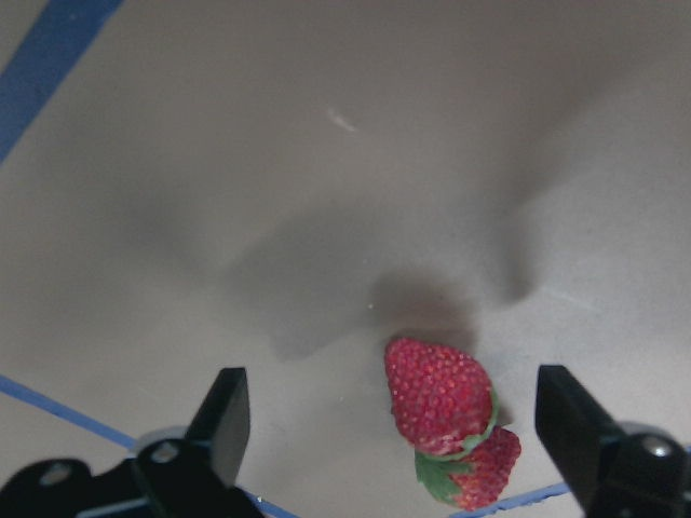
How wide do my fingers need to spread to hold the strawberry at 443,398?
Approximately 2.9cm.
